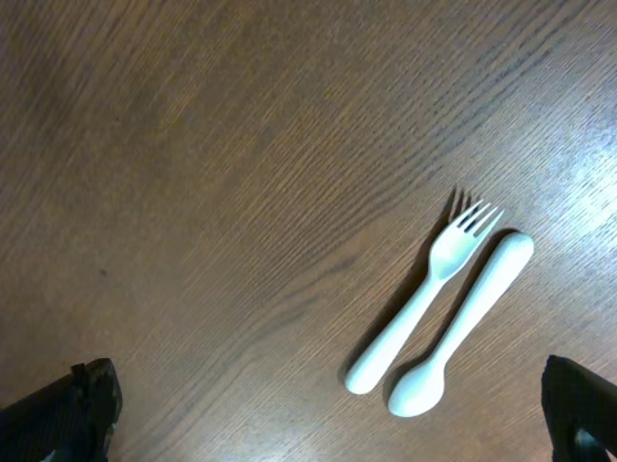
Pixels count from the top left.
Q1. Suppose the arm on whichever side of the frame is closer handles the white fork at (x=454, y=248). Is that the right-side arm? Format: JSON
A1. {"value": "yes"}

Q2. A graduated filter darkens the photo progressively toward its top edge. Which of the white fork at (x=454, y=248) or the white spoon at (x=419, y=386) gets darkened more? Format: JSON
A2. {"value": "the white fork"}

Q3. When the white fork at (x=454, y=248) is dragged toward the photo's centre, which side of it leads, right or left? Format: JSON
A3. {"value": "left"}

